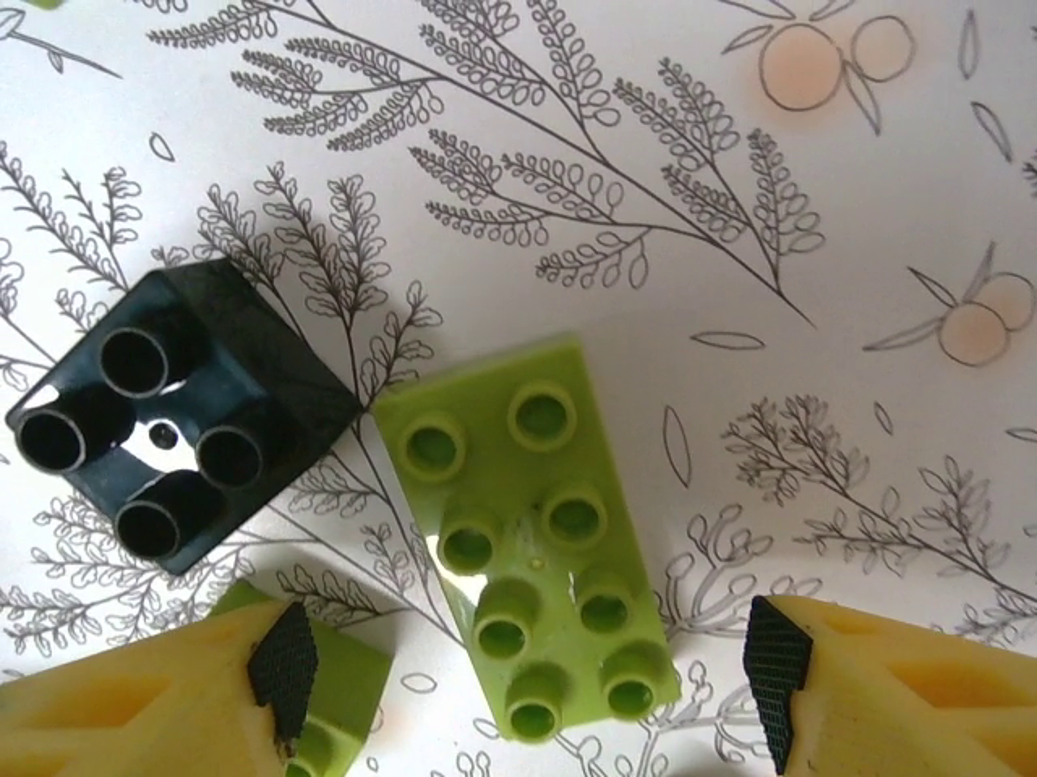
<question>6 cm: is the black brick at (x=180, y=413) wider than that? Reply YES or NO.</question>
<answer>NO</answer>
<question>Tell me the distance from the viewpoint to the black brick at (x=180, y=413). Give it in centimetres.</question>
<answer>The black brick at (x=180, y=413) sits about 8.2 cm away.</answer>
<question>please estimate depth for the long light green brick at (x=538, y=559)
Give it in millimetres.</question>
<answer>Approximately 96 mm.</answer>
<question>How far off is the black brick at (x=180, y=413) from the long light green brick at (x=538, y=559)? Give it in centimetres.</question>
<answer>5.4 cm</answer>
